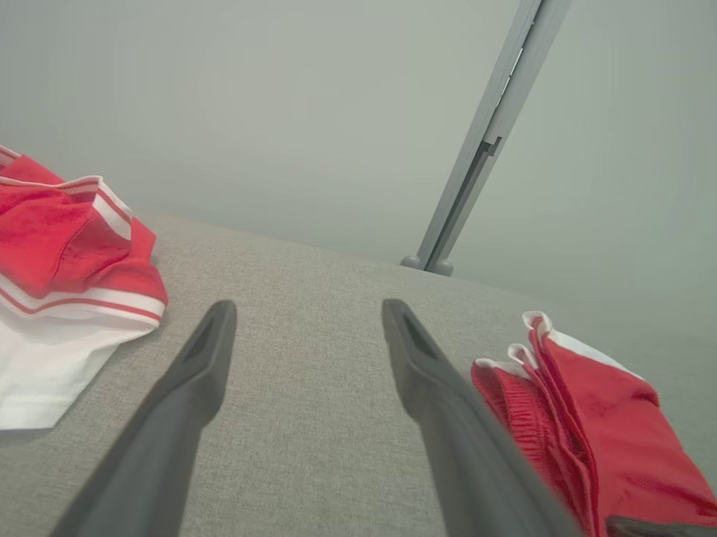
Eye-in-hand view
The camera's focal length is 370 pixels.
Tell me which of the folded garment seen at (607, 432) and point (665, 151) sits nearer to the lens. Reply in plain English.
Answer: When the folded garment seen at (607, 432) and point (665, 151) are compared by distance to the camera, the closer is the folded garment seen at (607, 432).
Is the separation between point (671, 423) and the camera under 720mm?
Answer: yes
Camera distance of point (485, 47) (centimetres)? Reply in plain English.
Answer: Along the camera's viewing axis, point (485, 47) is 60.8cm out.
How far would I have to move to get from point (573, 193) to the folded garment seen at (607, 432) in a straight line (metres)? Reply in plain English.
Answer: Between point (573, 193) and the folded garment seen at (607, 432), the distance is 0.609m.
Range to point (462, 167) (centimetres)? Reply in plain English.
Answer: Point (462, 167) appears at a camera distance of 71.3cm.
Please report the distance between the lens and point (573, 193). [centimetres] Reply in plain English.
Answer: In camera coordinates, point (573, 193) has a depth of 75.1cm.
